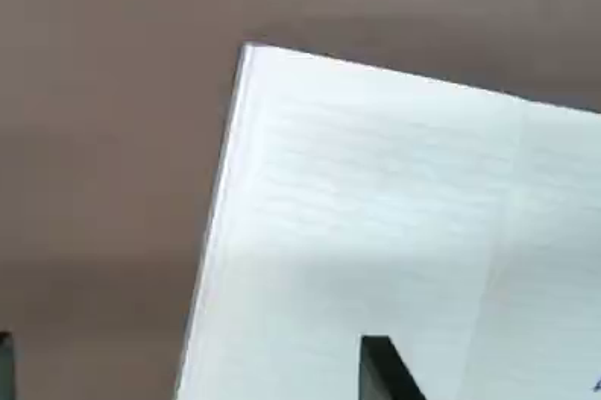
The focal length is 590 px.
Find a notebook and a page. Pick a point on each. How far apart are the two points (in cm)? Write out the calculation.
Notebook: at (510, 235), depth ≈ 29.8 cm
Page: at (365, 181), depth ≈ 28.9 cm
Difference in the image plane ≈ 8.2 cm
Depth difference = 29.8 - 28.9 = 0.9 cm
Distance = √(difference in the image plane² + depth difference²) = √(8.2² + 0.9²) = 8.2 cm
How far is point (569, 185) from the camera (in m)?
0.297
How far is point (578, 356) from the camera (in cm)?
31.0
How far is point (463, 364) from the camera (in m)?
0.306
